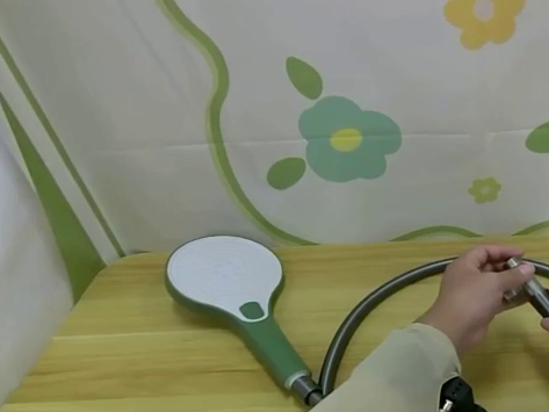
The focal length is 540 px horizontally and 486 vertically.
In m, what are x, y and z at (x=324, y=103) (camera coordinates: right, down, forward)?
(0.055, -0.128, 0.625)

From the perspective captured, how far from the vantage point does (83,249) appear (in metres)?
0.780

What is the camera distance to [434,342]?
0.390 metres

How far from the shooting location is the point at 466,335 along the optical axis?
1.348 feet

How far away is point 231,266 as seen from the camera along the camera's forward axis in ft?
2.279

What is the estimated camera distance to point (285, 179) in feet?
2.307

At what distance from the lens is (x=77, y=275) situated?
77.5 centimetres

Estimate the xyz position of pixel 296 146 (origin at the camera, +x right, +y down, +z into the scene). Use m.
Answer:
(0.026, -0.079, 0.667)

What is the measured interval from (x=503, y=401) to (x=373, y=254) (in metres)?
0.278

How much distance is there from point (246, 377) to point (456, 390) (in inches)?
10.35

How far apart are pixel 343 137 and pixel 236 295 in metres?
0.234

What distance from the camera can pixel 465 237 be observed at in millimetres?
673

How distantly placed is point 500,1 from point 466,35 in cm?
4.9

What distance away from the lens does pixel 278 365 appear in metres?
0.563

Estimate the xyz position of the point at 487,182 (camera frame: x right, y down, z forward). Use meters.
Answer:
(0.254, -0.034, 0.627)

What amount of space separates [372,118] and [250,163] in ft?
0.547

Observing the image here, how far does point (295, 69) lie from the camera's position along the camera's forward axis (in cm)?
60.8
